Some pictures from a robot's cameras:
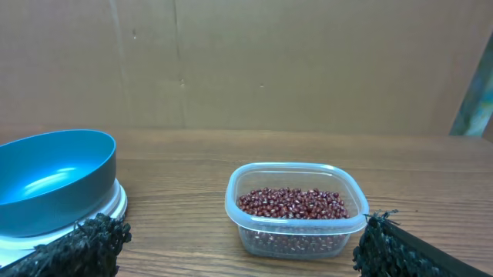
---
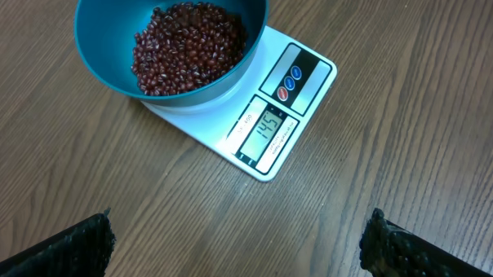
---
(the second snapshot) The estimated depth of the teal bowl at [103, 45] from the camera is 24.5 cm.
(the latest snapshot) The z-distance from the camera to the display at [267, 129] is 27.5 cm.
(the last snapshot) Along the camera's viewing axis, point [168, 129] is 30.2 cm out.
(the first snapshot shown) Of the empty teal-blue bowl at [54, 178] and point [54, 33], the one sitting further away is point [54, 33].
